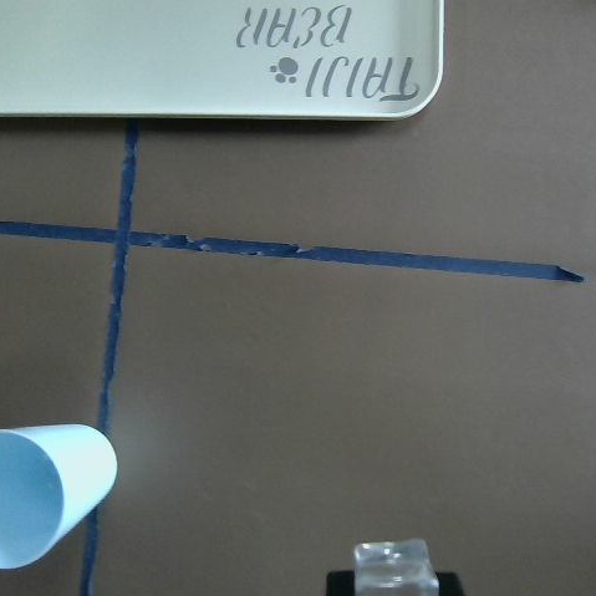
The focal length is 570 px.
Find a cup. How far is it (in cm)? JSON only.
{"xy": [20, 485], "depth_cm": 34.9}
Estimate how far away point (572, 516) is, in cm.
37.3
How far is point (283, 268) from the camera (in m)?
0.396
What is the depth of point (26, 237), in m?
0.411
